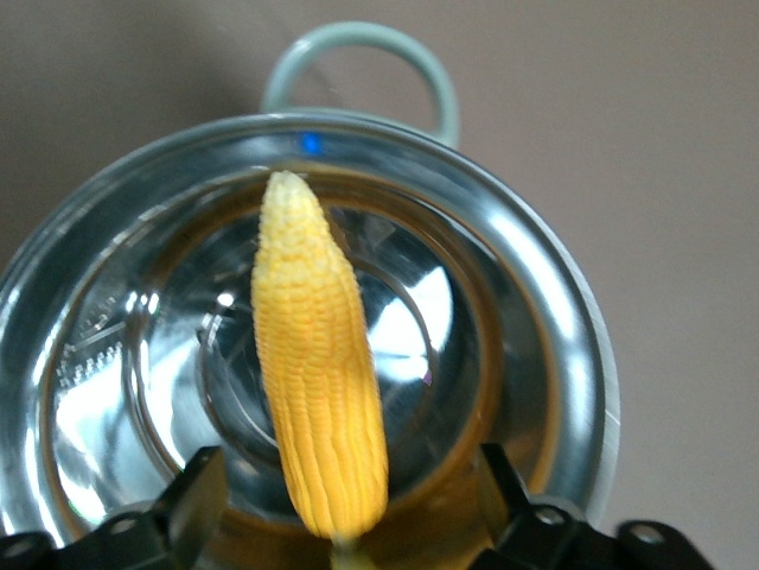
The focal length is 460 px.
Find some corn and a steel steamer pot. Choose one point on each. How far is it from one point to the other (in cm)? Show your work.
Corn: pixel (320, 382), depth ~ 17.1 cm
Steel steamer pot: pixel (131, 371), depth ~ 20.5 cm
Difference across the image ~ 9.0 cm
Depth difference = 20.5 - 17.1 = 3.4 cm
Total distance = sqrt(difference across the image**2 + depth difference**2) = sqrt(9.0**2 + 3.4**2) = 9.6 cm
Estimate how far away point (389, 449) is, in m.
0.247
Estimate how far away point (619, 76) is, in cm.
29.7
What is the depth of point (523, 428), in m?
0.197
